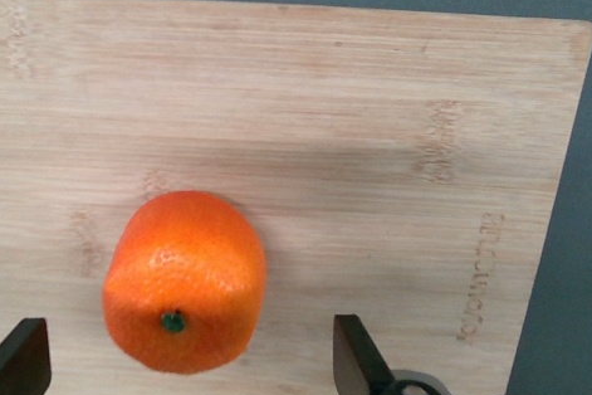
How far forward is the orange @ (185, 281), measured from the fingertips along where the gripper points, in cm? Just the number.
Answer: 1.2
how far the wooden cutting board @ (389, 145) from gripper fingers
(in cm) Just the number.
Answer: 11.8
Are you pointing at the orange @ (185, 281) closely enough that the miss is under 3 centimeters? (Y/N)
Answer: Y
